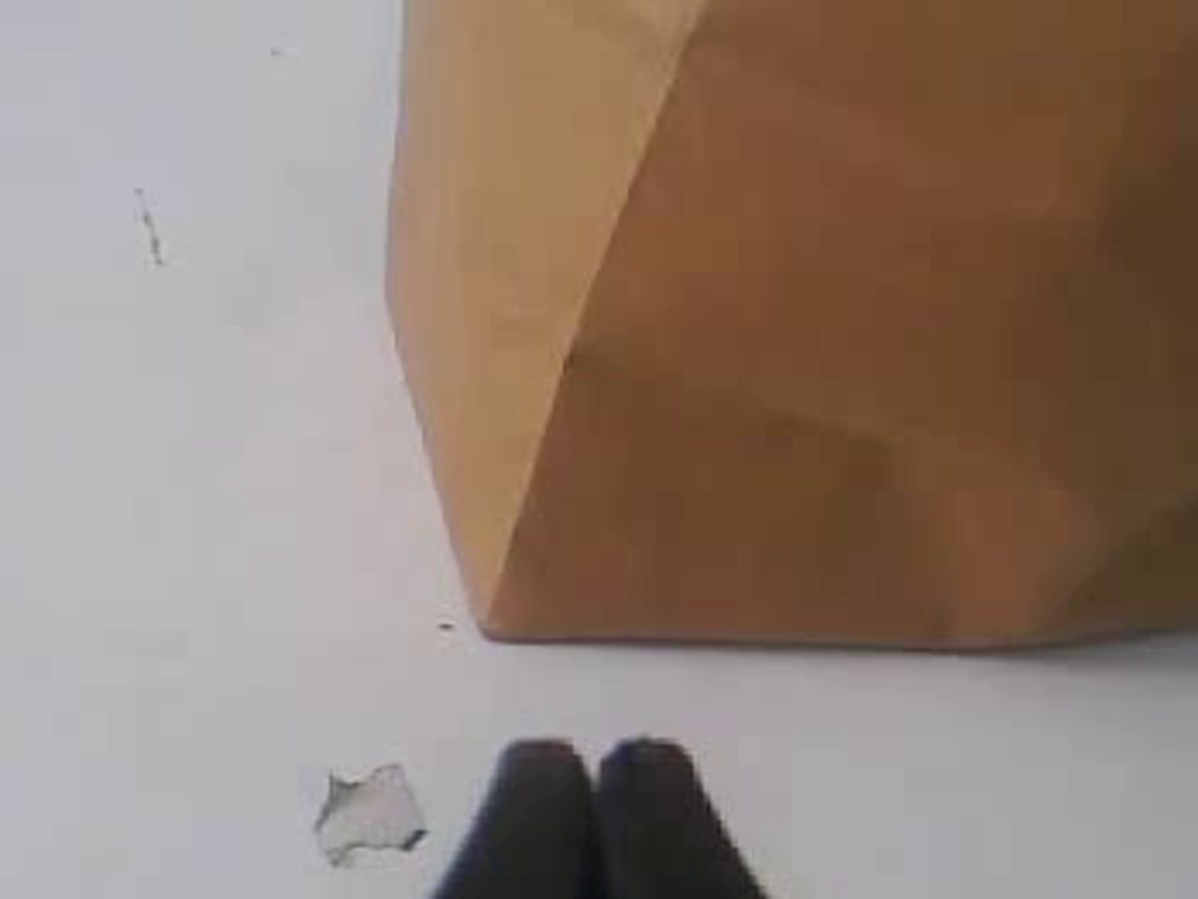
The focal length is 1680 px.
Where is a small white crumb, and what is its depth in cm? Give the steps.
Location: (372, 811)
Endpoints: (315, 826), (415, 803)
Span in pixels = sqrt((415 - 315)^2 + (826 - 803)^2) = 103 px
Actual span ≈ 1.9 cm
Distance from the camera = focal length * actual span / span in pixels = 1680 * 1.9 / 103 = 31.0 cm
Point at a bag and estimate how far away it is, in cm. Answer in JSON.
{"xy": [952, 183], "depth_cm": 27.6}
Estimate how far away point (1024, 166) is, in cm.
27.4
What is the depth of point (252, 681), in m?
0.333
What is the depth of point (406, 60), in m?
0.401
